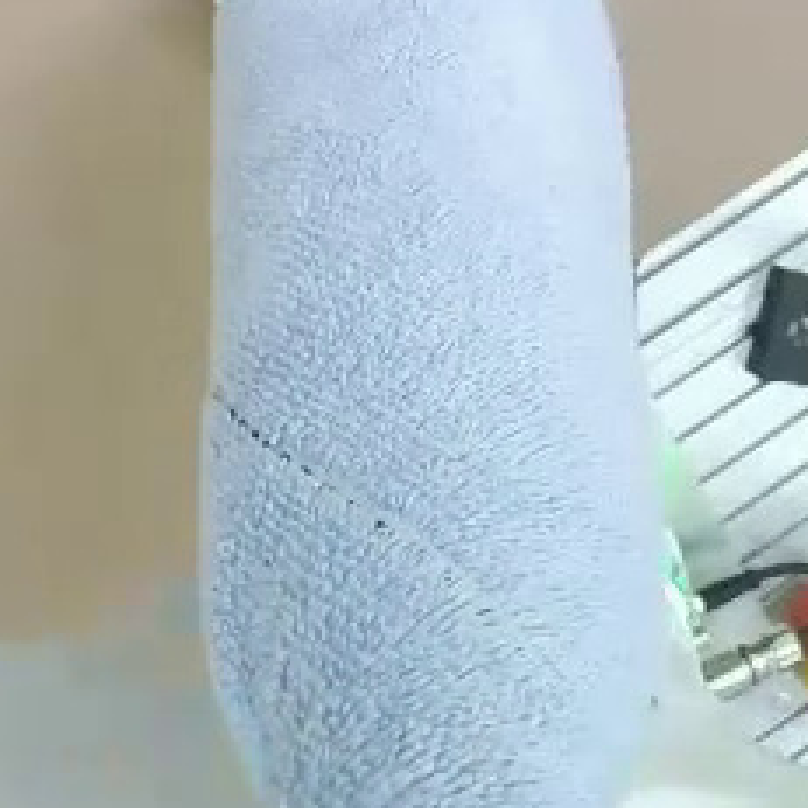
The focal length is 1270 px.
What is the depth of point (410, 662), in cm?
12.6
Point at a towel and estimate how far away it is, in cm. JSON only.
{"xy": [435, 606], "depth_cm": 12.9}
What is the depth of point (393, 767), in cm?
12.2
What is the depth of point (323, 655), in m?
0.13
